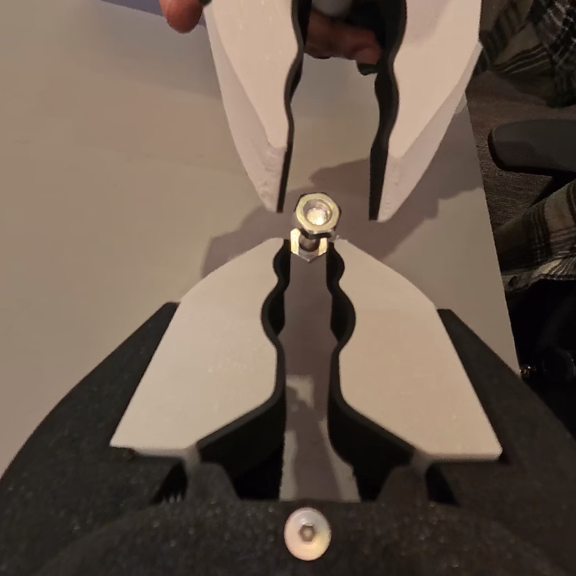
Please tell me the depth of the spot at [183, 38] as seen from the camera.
37.9 centimetres
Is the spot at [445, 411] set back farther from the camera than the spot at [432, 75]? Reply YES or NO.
NO
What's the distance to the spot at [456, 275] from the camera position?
31.9 centimetres
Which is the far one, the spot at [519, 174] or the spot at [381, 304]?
the spot at [519, 174]
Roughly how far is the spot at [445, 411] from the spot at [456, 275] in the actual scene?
27.8 centimetres
